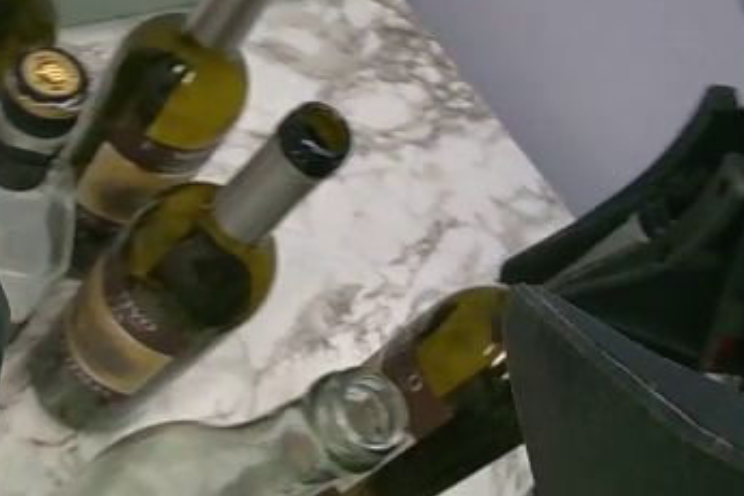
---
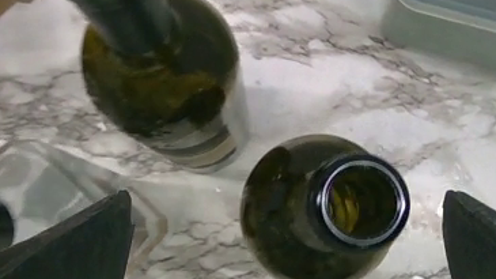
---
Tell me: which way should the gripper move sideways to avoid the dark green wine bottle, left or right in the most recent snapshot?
right
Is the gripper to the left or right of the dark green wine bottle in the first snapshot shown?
right
